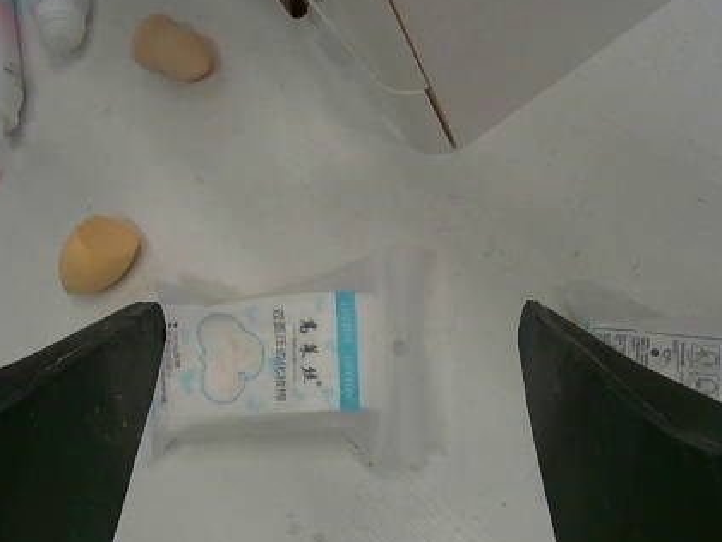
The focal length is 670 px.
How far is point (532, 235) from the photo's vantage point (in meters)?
0.369

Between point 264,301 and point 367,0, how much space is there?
16.4 centimetres

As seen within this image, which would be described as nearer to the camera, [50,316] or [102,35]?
[50,316]

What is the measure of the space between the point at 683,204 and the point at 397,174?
0.523 ft

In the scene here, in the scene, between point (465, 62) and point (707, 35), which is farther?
point (707, 35)

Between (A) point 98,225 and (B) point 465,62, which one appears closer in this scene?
(B) point 465,62

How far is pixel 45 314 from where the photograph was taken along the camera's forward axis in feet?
1.505

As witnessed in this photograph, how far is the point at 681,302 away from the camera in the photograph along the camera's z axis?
0.337m

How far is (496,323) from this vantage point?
0.363 m

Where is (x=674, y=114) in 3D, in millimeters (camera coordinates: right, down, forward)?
(172, -86, 361)

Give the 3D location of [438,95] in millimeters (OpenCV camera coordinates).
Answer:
(39, -89, 338)

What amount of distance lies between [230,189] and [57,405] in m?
0.345

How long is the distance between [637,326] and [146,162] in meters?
0.333

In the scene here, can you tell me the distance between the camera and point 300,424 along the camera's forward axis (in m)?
0.349

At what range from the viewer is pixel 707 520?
0.227 feet

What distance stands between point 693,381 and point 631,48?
197 mm

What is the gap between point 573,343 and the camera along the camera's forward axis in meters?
0.117

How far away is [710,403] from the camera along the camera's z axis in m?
0.092

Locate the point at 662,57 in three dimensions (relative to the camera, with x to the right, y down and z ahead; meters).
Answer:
(0.170, -0.121, 0.370)

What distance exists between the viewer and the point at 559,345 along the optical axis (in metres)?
0.121

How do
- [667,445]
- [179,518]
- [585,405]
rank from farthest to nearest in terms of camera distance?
[179,518] > [585,405] > [667,445]

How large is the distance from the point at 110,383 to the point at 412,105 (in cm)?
25.3

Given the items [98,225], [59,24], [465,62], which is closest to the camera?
[465,62]
